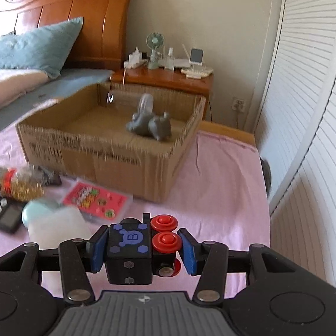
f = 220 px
**Question:** What depth does the camera see the black timer at pixel (1, 215) at?
**Answer:** About 22.7cm.

**Question:** What depth does the camera see the nightstand at pixel (163, 79) at?
**Answer:** About 95.8cm.

**Question:** What depth does the camera see the box at pixel (105, 153) at?
**Answer:** About 25.7cm.

